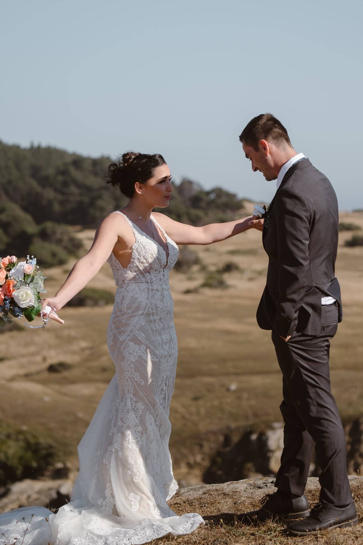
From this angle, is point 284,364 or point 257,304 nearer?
point 284,364

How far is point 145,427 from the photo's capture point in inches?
180

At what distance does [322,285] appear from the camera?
12.8 feet

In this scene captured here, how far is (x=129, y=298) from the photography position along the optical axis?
4.60 metres

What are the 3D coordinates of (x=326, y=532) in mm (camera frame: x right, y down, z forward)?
(942, 1690, 4036)

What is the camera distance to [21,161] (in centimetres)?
6061

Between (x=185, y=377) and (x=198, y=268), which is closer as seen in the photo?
(x=185, y=377)

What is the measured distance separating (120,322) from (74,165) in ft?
171

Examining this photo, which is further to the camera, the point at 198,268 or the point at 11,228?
the point at 11,228

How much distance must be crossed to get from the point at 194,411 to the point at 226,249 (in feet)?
54.5

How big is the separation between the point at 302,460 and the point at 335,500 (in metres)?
0.32

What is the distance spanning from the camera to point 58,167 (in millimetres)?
55459

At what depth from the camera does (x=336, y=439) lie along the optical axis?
12.7ft

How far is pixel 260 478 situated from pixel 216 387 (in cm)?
1369

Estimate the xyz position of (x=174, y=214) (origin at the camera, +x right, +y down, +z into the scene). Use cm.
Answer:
(-51, -411, 4383)

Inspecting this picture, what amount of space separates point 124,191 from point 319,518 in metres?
2.72

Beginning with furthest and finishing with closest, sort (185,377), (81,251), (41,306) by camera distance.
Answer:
1. (81,251)
2. (185,377)
3. (41,306)

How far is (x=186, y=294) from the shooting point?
27886 mm

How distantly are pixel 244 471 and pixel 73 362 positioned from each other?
996 cm

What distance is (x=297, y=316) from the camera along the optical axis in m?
3.90

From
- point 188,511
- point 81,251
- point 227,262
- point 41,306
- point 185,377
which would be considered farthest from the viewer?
point 81,251

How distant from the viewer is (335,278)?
4.07 m

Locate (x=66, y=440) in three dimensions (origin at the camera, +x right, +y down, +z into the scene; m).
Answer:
(-3.24, 4.73, 17.45)
